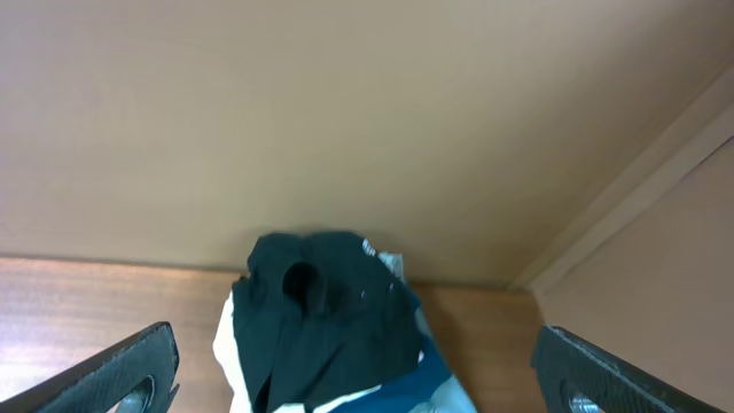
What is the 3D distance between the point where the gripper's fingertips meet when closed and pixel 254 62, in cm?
32.4

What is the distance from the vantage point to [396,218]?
54.6 cm

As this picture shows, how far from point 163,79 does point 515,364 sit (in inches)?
25.64

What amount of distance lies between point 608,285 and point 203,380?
24.10 inches

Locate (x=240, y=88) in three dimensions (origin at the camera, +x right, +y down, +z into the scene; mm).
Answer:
(-123, -116, 371)

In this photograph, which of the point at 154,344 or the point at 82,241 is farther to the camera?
the point at 82,241

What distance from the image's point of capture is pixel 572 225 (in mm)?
583

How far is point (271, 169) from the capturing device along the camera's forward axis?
1.501 feet

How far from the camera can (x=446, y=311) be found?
2.196 feet

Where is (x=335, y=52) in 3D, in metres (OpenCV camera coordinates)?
(-0.026, -0.143, 0.346)

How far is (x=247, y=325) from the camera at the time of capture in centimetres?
43.7

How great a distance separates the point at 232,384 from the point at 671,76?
2.008ft

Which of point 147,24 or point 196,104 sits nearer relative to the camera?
point 147,24

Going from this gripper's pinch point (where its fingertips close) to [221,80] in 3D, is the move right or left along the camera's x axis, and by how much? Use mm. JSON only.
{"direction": "left", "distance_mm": 139}

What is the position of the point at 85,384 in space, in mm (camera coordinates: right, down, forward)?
(-48, 31, 63)

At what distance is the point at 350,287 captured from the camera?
440 mm

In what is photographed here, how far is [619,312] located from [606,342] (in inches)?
2.19

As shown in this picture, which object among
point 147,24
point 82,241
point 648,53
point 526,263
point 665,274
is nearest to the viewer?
point 147,24

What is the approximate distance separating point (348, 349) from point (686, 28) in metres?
0.465

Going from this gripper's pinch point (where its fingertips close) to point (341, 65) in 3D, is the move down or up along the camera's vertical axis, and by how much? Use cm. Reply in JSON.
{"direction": "up", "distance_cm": 16.9}

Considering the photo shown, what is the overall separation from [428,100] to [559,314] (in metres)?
0.499

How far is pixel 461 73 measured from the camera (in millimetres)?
371

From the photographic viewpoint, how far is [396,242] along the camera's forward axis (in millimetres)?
593

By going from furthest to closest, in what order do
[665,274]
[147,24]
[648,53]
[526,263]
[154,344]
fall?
[526,263] > [665,274] > [648,53] > [147,24] > [154,344]

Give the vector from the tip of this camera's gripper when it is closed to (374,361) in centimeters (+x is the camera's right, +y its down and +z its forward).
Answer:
(1.3, 14.3, 32.6)

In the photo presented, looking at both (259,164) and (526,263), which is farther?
(526,263)

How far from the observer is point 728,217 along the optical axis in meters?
0.418
